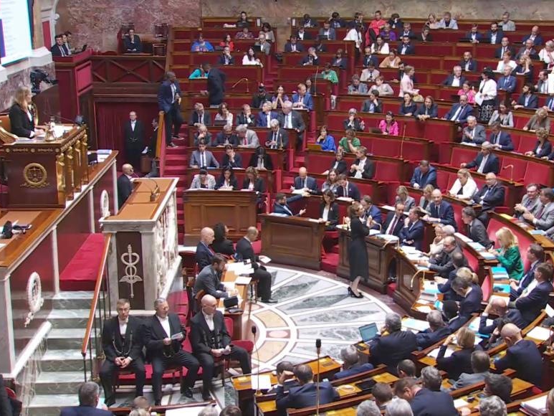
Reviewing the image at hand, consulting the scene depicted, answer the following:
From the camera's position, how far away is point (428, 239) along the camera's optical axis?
37.2ft

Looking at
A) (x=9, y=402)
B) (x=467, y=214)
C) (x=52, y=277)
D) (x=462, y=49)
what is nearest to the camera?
(x=9, y=402)

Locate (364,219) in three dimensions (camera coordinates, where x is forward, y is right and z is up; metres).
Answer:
(11.66, 1.21, -0.16)

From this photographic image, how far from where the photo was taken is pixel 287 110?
48.2 feet

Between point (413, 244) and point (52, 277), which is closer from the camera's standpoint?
point (52, 277)

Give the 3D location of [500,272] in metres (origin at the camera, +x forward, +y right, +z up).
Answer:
(9.06, 2.41, -0.69)

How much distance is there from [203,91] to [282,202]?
450cm

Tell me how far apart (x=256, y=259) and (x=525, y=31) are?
951 cm

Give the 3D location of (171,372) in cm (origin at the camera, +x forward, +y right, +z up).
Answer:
(845, -104, -163)

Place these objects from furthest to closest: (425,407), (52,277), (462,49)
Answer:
(462,49) > (52,277) > (425,407)

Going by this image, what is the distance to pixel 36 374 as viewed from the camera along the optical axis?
25.4 ft

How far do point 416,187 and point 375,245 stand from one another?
1.42 metres

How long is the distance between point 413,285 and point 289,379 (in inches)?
157

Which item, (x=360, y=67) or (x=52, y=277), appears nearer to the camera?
(x=52, y=277)

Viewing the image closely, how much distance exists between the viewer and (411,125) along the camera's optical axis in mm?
14211

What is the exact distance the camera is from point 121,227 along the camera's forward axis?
27.3 ft

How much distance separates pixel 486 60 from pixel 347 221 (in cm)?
600

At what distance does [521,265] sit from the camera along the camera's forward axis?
924 cm

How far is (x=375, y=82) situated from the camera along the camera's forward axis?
1577 cm

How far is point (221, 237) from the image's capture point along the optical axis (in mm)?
10815

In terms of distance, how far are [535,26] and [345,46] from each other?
3835 millimetres

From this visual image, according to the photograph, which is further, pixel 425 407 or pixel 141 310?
pixel 141 310

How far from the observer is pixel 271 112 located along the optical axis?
1468 cm
